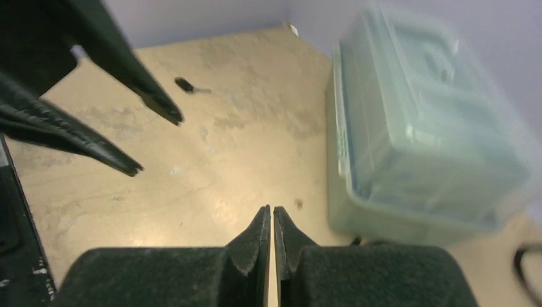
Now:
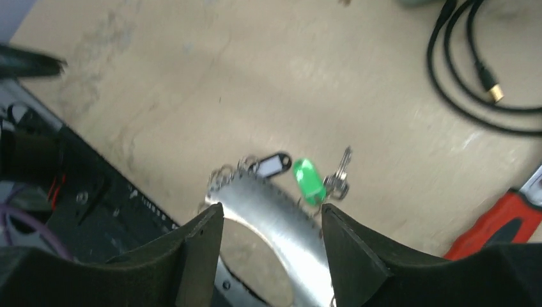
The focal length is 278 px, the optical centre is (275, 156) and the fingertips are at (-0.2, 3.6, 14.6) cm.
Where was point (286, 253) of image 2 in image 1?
out of view
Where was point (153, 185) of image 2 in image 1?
[68, 270]
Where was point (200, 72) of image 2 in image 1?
[175, 194]
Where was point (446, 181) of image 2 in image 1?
out of view
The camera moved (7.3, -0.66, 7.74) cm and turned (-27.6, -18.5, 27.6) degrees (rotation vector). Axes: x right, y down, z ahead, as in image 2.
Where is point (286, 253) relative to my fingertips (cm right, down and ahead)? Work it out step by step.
In image 1: out of view, so can't triangulate
Depth by eye ≈ 27.2 cm
Right of the camera = (x - centre x) * depth / focal length = (286 - 275) * 27.2 / 278 = 1.1 cm
Down from the camera = (y - centre y) * depth / focal length = (253 - 156) * 27.2 / 278 = 9.5 cm
Offset = (right, down, depth) - fingertips = (1.1, 9.5, 27.2) - (-0.2, 3.6, 14.6) = (1.3, 5.9, 12.6) cm
Between the fingers? no
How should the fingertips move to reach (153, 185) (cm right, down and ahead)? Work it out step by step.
In image 1: (68, 270)
Lens distortion: small
Without the rotation = (68, 270) rotated by (27.6, 18.5, -27.6) degrees = (225, 173)
Disparity in x = 225 - 153 = 72 px
Pixels from centre = 225 - 275 = -50 px
Depth = (focal length * move right - pixels from centre * move ahead) / disparity = (278 * 7.3 - (-50) * 7.74) / 72 = (2029.4 - (-387)) / 72 = 2416.4 / 72 = 33.6 cm
Right of the camera ≈ -14.9 cm
Down from the camera ≈ 3.5 cm
Offset = (right, down, depth) - fingertips = (-14.9, 3.5, 33.6) - (-0.2, 3.6, 14.6) = (-14.7, -0.1, 19.0) cm
Between the fingers? no
